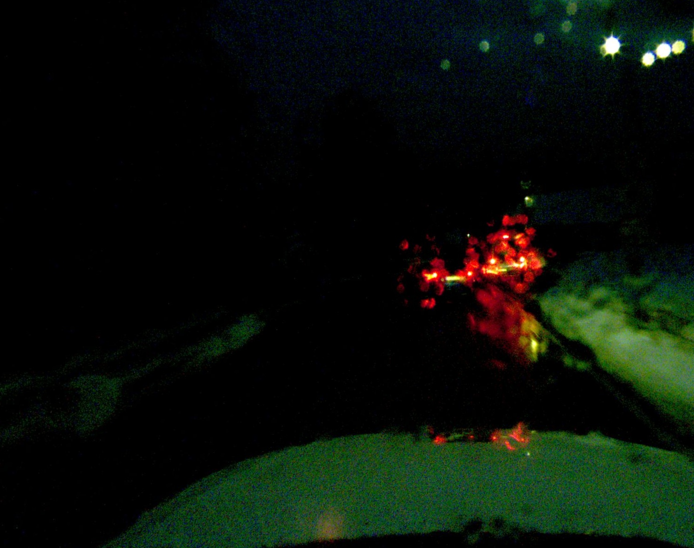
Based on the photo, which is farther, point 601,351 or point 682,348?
point 601,351

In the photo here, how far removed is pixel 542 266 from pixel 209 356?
106 ft

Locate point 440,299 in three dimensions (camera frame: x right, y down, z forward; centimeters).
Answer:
(350, 91, 1616)

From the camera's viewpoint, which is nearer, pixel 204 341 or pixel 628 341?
pixel 628 341

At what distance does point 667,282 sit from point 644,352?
7.91 metres

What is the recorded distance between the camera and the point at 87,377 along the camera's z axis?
8.14 m

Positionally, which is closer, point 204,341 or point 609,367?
point 609,367

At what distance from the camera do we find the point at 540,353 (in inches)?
264

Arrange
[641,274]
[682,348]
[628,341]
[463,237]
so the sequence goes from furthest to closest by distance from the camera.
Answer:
[463,237] → [641,274] → [628,341] → [682,348]

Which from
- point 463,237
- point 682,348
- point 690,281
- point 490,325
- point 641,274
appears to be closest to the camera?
point 682,348

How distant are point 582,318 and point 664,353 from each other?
3189 millimetres

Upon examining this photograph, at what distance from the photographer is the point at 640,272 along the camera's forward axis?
14.6m

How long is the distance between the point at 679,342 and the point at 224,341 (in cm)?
892

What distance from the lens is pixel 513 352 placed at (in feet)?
22.6

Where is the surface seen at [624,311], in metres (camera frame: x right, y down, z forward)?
(5.36, 0.74, 7.83)

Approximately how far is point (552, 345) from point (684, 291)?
557 centimetres

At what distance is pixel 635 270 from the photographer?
50.8ft

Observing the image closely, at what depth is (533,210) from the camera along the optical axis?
6628cm

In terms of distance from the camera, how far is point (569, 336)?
7306 mm

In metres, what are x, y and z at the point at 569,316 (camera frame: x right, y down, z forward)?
(4.73, 0.90, 8.89)

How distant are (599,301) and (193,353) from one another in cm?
822

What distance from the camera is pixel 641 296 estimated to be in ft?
29.6

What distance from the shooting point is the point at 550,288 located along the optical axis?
16170 mm
